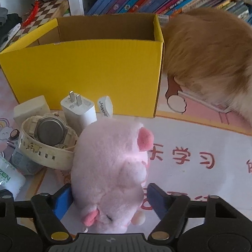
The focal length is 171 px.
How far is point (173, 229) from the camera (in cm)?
6.0
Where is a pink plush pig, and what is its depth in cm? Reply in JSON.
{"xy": [112, 171], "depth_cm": 13.1}
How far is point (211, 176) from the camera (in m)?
0.185
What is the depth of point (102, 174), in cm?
13.1
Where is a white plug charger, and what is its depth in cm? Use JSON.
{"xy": [79, 109], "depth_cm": 19.9}
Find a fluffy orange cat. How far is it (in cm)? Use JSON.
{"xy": [229, 60], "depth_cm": 21.8}
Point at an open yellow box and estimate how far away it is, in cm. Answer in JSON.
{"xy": [87, 68], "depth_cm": 19.8}
